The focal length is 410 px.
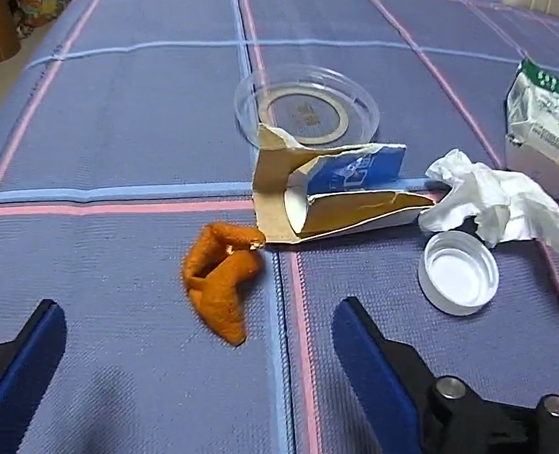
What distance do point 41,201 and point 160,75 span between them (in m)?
0.129

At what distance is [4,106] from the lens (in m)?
0.236

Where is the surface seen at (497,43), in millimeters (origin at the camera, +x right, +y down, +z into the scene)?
(248, -189, 369)

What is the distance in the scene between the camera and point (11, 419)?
0.064 m

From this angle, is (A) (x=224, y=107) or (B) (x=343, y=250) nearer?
(B) (x=343, y=250)

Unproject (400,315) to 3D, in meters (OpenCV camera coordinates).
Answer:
(0.053, 0.037, 0.167)

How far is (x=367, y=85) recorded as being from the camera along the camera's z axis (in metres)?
0.275

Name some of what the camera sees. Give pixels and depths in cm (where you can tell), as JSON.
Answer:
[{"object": "white plastic lid", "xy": [458, 273], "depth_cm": 17.6}, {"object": "blue checked tablecloth", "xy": [134, 96], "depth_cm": 24.6}, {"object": "clear plastic dish", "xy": [307, 107]}, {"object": "crumpled orange peel", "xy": [219, 282], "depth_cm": 15.2}, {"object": "torn cardboard carton", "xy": [333, 193], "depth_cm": 18.3}]

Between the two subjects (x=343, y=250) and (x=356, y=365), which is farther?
(x=343, y=250)

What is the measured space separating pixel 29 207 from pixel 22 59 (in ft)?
6.852

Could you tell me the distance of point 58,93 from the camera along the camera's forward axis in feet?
0.802

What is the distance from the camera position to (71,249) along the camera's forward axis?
0.169 meters

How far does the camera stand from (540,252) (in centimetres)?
19.5

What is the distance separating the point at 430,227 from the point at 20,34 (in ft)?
8.252

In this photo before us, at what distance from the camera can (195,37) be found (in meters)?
0.304

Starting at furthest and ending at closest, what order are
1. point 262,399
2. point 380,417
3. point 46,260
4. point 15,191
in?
point 15,191, point 46,260, point 262,399, point 380,417

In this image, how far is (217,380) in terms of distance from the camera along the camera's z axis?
0.469ft

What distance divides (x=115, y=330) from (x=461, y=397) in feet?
0.417
